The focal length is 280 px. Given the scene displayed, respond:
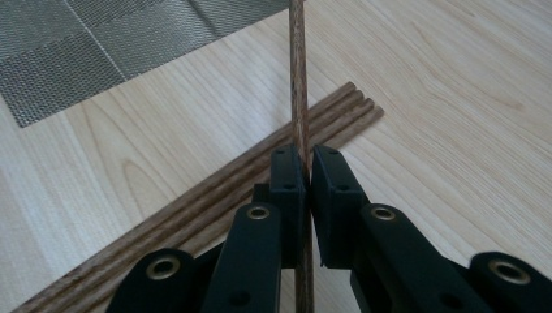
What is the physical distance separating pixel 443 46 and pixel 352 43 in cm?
7.3

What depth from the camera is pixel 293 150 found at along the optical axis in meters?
0.101

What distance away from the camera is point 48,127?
0.145 meters

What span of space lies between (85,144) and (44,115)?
29 millimetres

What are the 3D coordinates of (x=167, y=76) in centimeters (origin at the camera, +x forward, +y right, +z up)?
(16.9, -6.5, 4.8)

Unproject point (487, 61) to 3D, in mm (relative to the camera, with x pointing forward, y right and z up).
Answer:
(211, 159, 71)

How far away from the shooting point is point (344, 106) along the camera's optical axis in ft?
0.545

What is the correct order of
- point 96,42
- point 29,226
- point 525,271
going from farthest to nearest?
point 96,42
point 29,226
point 525,271

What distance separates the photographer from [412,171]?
0.524 feet

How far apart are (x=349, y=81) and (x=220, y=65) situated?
0.274ft

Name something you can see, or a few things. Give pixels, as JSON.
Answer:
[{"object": "single chopstick", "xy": [298, 77]}]

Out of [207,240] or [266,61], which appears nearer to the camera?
[207,240]

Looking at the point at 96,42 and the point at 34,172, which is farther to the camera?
the point at 96,42

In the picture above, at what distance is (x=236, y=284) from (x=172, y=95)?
0.449ft

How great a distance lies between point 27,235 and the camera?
122 millimetres

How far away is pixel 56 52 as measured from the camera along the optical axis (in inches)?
6.58

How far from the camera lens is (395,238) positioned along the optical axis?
6.3 cm

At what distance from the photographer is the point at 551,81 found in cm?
21.0
